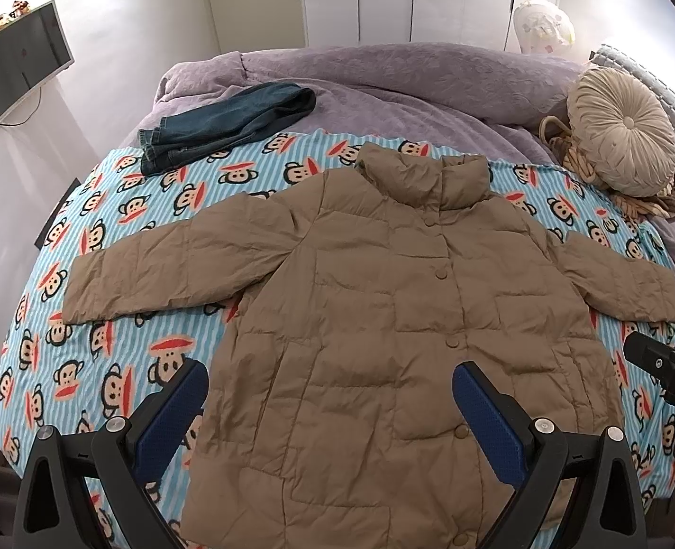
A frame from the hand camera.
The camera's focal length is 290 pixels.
is the fleecy blue-striped blanket at pixel (102, 358) further away than 200 mm from cam
Answer: yes
Tell me the distance from the viewpoint to the tan quilted puffer jacket at pixel (373, 334). (in millimetres) Digits only.
Answer: 350
what's the real distance the fleecy blue-striped blanket at pixel (102, 358) to the tan quilted puffer jacket at pixel (373, 334)
(in millimetres) Digits only.
Answer: 427
What depth would a depth sensor at the camera report for the spot at (485, 224)? (in millimetres) Digits only.
Answer: 470
Depth estimate for the spot at (219, 294), please. (in millimetres) Digits only.
Answer: 381
